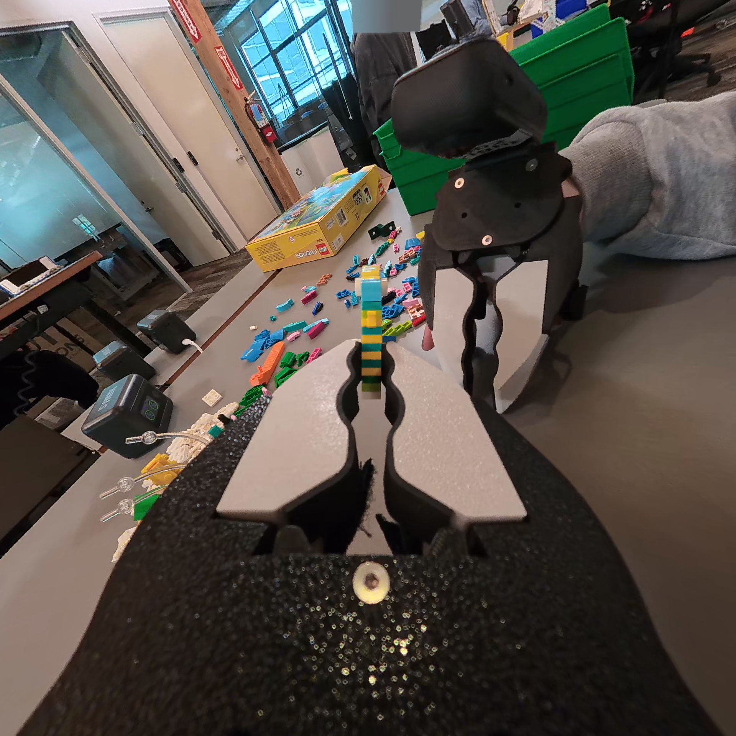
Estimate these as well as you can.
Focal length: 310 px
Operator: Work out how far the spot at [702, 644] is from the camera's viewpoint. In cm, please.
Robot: 10.7 cm
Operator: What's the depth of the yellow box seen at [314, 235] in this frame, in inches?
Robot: 20.3 in
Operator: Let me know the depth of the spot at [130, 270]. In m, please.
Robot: 3.814 m
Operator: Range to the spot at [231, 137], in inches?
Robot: 170.4 in
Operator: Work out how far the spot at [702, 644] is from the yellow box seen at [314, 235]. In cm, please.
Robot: 55.8 cm
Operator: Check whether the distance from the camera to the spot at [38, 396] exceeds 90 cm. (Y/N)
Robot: Y
